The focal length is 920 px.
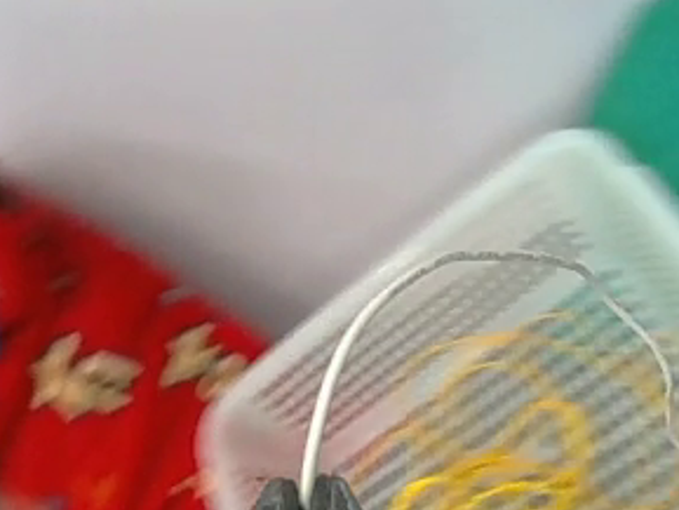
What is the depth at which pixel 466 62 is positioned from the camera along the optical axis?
0.670m

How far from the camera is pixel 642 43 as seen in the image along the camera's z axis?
0.644m

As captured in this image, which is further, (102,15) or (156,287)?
(156,287)

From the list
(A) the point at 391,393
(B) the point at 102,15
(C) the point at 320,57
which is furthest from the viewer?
(A) the point at 391,393

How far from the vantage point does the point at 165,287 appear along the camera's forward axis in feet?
2.269

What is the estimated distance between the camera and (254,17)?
622 mm

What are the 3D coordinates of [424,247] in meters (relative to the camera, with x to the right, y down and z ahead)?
(0.057, -0.004, 0.628)

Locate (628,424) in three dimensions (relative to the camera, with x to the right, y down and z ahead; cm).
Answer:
(18.9, 11.1, 59.4)

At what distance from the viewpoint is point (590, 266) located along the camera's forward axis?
2.157 feet

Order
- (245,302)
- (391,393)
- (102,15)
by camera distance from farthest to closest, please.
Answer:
(245,302), (391,393), (102,15)

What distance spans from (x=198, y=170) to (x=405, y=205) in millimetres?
170

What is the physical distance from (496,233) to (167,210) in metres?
0.258

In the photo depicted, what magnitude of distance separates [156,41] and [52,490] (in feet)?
1.065

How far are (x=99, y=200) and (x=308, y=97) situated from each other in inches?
7.01

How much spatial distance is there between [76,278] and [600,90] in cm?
40.7

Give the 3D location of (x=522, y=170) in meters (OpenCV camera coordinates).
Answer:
(0.118, -0.053, 0.608)

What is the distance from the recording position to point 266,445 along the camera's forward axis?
0.681 m

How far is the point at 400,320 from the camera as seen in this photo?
0.657 m

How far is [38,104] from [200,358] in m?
0.212

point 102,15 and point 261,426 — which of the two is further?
point 261,426

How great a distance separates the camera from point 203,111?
667 mm

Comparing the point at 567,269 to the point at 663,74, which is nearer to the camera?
the point at 663,74

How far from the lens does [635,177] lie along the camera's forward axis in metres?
0.555
